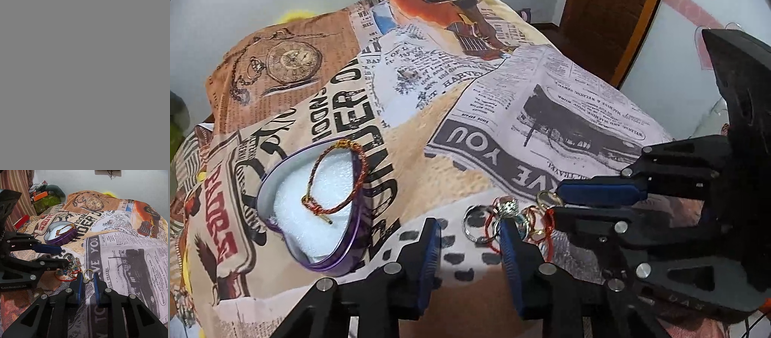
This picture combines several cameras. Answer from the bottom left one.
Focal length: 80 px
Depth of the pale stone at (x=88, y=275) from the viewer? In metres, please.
0.13 metres.

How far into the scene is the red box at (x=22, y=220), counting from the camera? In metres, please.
0.86 metres.

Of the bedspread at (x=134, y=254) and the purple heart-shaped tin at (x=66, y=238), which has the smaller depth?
The bedspread.

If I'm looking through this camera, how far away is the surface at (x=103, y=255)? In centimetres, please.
15 centimetres.

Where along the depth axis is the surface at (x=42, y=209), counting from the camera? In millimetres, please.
1288 millimetres.

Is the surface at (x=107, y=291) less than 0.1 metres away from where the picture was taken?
Yes.

